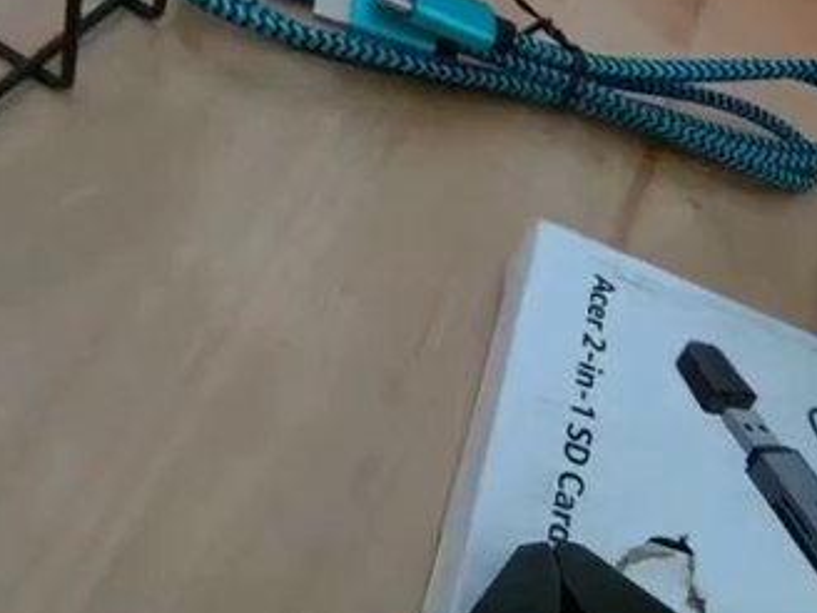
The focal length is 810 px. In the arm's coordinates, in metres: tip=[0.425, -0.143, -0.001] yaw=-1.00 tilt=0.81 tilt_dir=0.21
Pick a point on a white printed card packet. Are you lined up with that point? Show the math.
White printed card packet: at (785, 546)
Going straight down, the gripper lands at: (523, 580)
Gap right in the picture ≈ 0.037 m
Gap up in the picture ≈ 0.006 m
Picture right, in the arm's axes = (cos(yaw), sin(yaw)) = (cos(-1.00), sin(-1.00)) = (0.540, -0.841)
Picture up, in the arm's axes = (-sin(yaw), cos(yaw)) = (0.841, 0.540)
Move = gap right × picture right + gap up × picture up = 0.037 × (0.540, -0.841) + 0.006 × (0.841, 0.540) = (0.025, -0.028) m
Goal = tip + move = (0.425, -0.143) + (0.025, -0.028) = (0.450, -0.171) m
Length of the move = √(0.025² + (-0.028)²) = 0.038 m
Lined up (within 0.02 m)? 0.038 ≥ 0.02, so no
